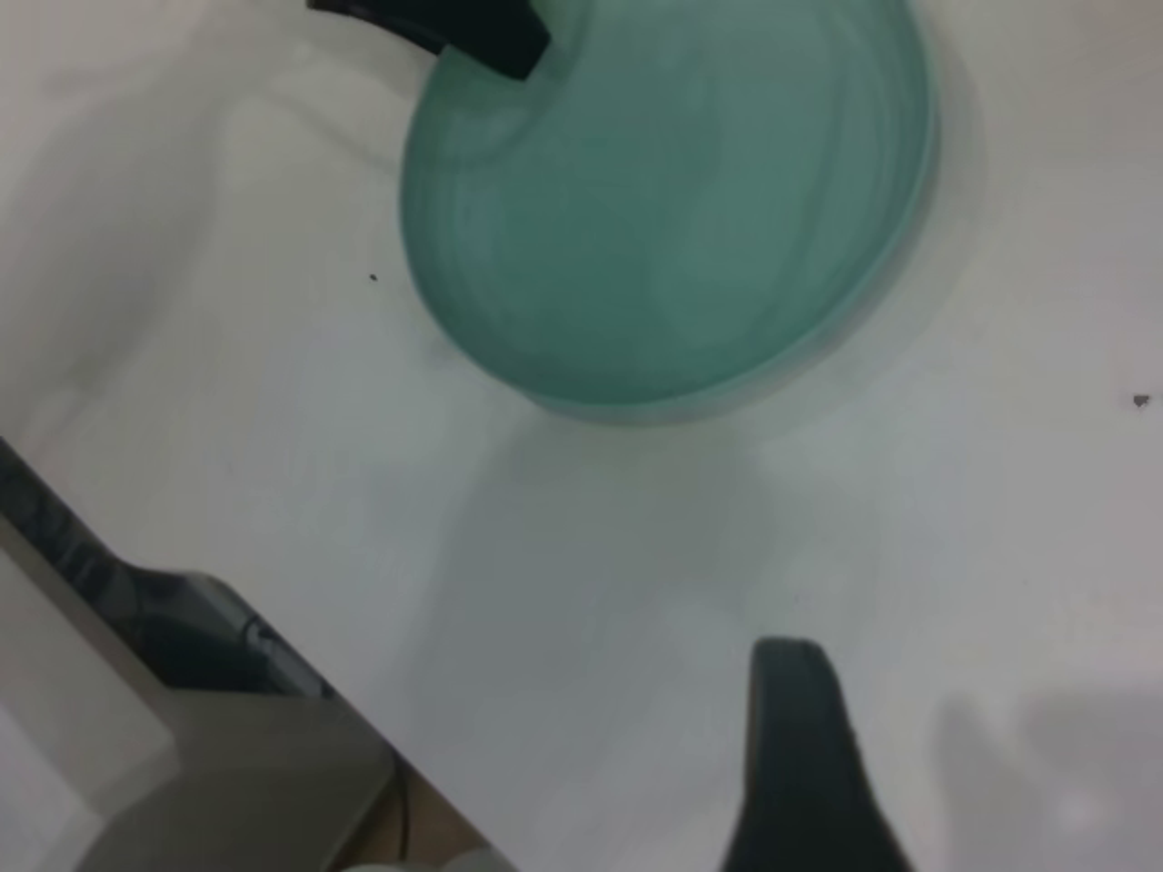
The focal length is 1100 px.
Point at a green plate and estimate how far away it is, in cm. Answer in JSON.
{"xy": [640, 218], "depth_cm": 40.8}
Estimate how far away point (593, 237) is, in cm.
41.3
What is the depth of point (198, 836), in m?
1.011
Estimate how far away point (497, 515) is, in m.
0.409
